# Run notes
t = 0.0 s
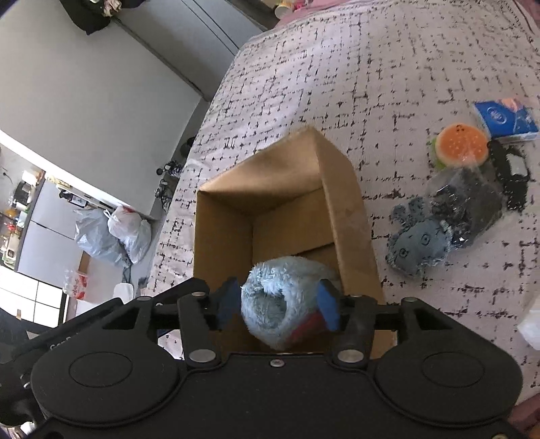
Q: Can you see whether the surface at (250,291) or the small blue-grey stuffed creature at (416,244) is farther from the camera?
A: Farther: the surface at (250,291)
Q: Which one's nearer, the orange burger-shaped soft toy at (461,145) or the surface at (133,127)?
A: Pretty sure it's the orange burger-shaped soft toy at (461,145).
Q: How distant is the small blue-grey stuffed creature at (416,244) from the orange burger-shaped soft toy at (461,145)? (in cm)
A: roughly 10.7 centimeters
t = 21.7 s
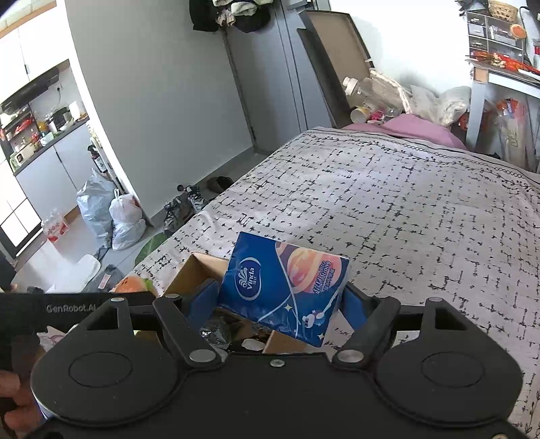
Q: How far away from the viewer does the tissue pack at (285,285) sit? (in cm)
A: About 12.2 centimeters from the camera.
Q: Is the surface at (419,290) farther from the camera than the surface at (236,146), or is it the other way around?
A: The surface at (236,146), it's more distant.
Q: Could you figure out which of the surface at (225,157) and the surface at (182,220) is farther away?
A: The surface at (225,157) lies farther out.
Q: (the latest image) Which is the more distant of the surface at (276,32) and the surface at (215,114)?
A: Probably the surface at (215,114).
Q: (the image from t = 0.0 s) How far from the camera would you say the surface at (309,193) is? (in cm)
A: It's roughly 28.9 centimeters from the lens.
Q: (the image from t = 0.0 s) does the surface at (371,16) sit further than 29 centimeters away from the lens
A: yes
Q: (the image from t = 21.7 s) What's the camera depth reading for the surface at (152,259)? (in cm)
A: Estimated at 44.4 centimeters.
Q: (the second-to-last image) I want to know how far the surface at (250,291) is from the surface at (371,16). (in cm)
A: Close to 55.7 centimeters.
